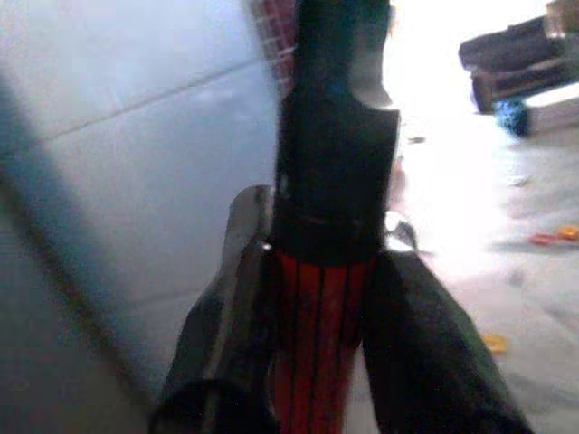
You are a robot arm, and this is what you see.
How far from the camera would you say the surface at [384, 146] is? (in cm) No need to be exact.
6 cm

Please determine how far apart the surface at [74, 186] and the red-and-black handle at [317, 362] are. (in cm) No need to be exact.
52 cm

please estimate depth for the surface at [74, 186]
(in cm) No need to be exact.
50 cm

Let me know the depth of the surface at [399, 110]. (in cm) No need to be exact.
6 cm

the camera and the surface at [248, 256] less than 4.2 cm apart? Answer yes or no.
no

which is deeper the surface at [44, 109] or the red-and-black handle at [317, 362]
the surface at [44, 109]

